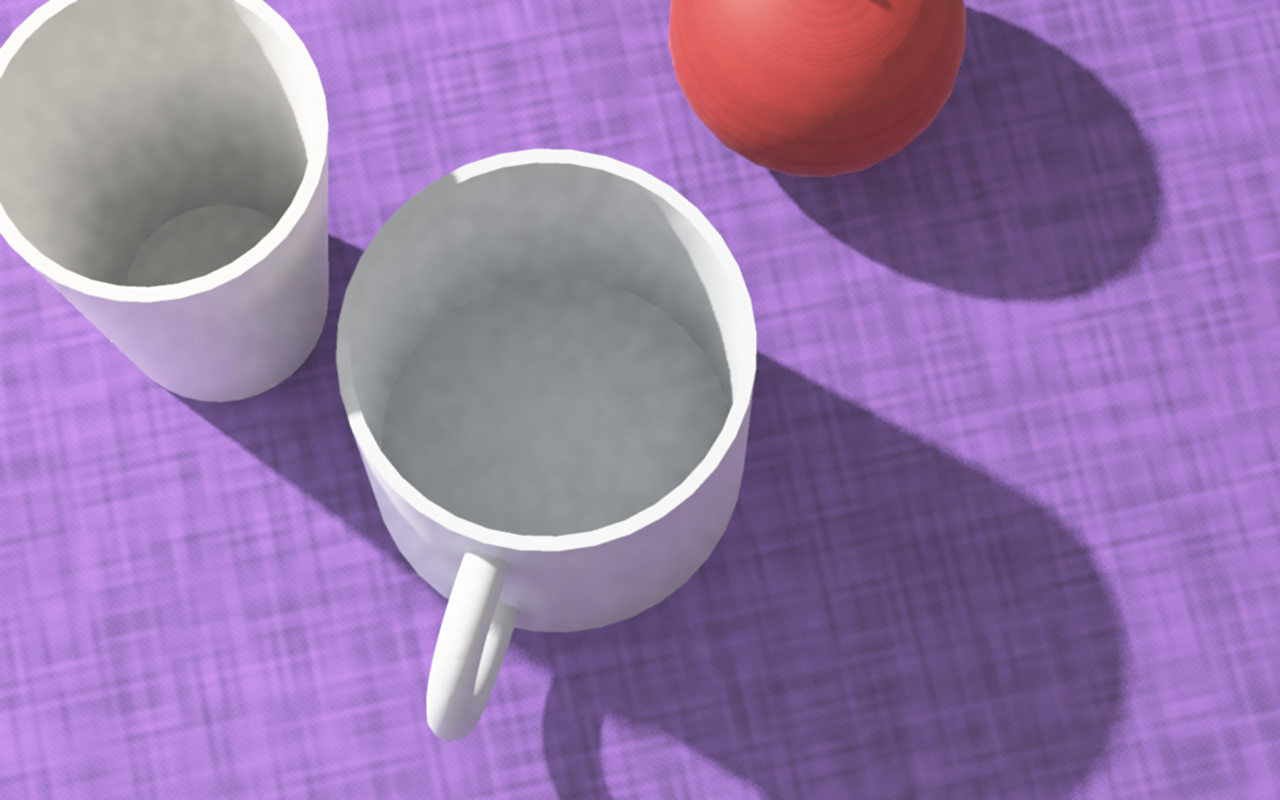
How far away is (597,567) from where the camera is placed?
668mm

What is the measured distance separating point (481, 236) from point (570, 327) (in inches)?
1.81

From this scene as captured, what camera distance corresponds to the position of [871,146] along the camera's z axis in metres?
0.720

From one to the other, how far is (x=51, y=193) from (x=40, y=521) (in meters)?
0.090

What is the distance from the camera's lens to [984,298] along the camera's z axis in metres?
0.751

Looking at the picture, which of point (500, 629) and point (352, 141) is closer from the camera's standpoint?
point (500, 629)

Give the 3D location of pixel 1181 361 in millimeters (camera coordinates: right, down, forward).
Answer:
(132, -9, 747)

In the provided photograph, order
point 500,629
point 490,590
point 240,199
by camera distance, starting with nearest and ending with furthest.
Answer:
point 490,590
point 500,629
point 240,199

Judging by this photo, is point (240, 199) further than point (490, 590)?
Yes

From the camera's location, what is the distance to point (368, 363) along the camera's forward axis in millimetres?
696

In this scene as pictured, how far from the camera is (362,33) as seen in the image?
771mm

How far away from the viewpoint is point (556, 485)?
734mm

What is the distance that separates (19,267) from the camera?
29.69 inches

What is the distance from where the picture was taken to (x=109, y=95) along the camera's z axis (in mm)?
690

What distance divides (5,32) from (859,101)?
0.725 ft

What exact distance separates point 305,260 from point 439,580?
0.290 feet

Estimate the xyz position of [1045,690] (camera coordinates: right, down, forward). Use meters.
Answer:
(0.096, 0.069, 0.724)
